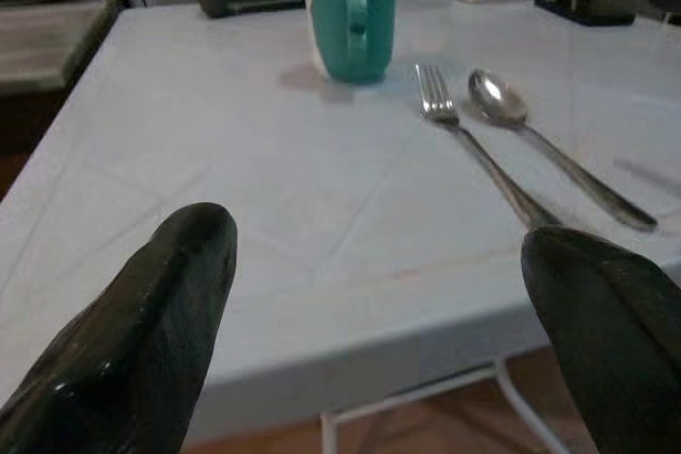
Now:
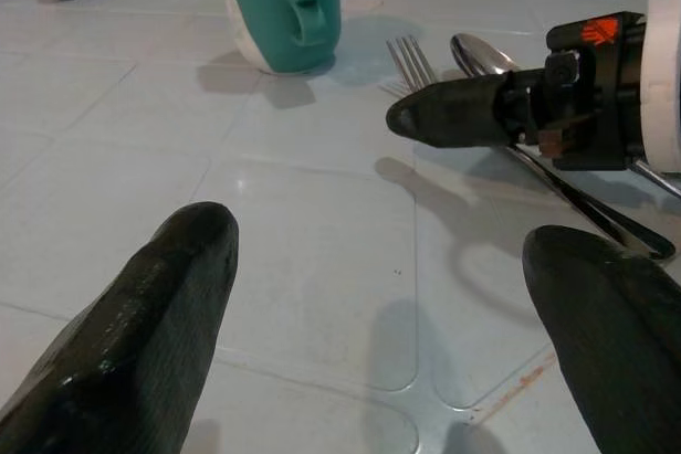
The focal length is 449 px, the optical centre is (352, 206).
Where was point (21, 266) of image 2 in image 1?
[127, 161]
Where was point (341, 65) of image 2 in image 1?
[388, 83]
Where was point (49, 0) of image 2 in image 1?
[203, 18]
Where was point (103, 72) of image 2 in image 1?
[218, 67]
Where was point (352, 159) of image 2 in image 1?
[359, 141]
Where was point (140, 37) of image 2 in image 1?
[253, 48]
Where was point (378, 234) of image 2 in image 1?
[351, 185]
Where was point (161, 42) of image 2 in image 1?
[266, 53]
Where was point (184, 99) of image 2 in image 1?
[263, 90]
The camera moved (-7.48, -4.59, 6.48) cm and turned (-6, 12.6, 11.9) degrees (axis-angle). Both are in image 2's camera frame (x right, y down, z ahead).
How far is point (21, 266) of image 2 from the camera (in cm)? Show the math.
In image 1: (127, 161)
Lens distortion: small
With the camera's turn undone = (127, 161) rotated by (6, -12.6, -11.9) degrees = (-29, 169)
Disparity in y = 169 − 266 = -97 px
Pixels from centre = 169 − 206 = -37 px
Depth = (focal length × move down − pixels from centre × move ahead) ÷ disparity = (449 × (-4.59) − (-37) × 6.48) ÷ (-97) = (-2060.91 − (-239.76)) ÷ (-97) = -1821.15 ÷ (-97) = 18.8 cm
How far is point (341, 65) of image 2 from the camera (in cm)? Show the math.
In image 1: (388, 83)
Lens distortion: small
With the camera's turn undone = (388, 83) rotated by (6, -12.6, -11.9) degrees = (256, 34)
Disparity in x = 256 − 341 = -85 px
Pixels from centre = 256 − 352 = -96 px
Depth = (focal length × move right − pixels from centre × move ahead) ÷ disparity = (449 × (-7.48) − (-96) × 6.48) ÷ (-85) = (-3358.52 − (-622.08)) ÷ (-85) = -2736.44 ÷ (-85) = 32.2 cm
